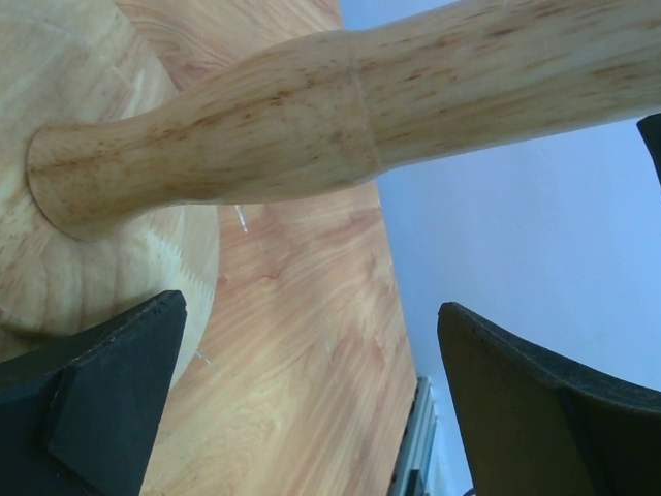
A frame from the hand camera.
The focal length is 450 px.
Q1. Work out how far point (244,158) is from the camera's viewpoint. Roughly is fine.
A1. That's 9 cm.

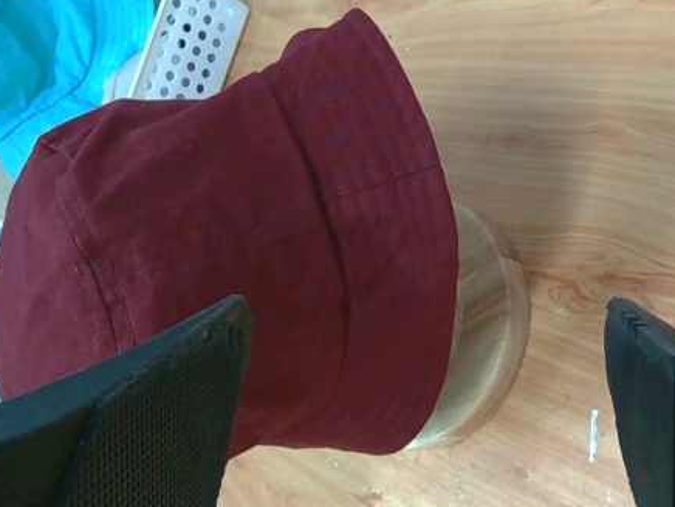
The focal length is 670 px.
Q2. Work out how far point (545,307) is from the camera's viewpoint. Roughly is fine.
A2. That's 36 cm.

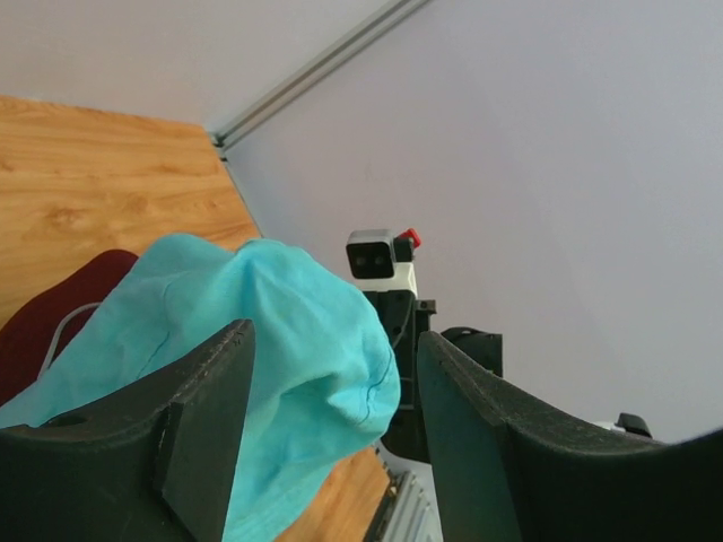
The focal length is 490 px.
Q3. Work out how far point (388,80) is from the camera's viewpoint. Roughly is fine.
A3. That's 82 cm.

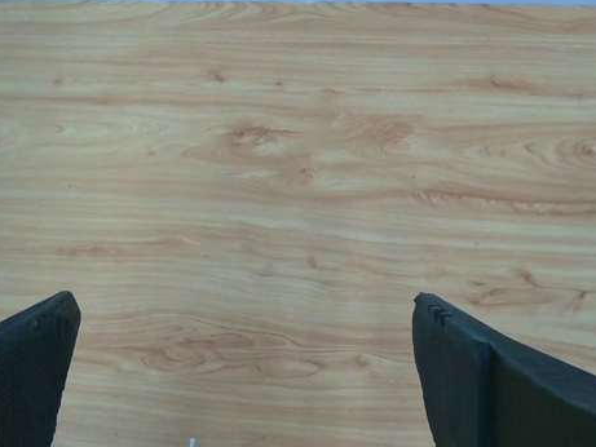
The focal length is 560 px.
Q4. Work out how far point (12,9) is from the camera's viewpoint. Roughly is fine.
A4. That's 54 cm.

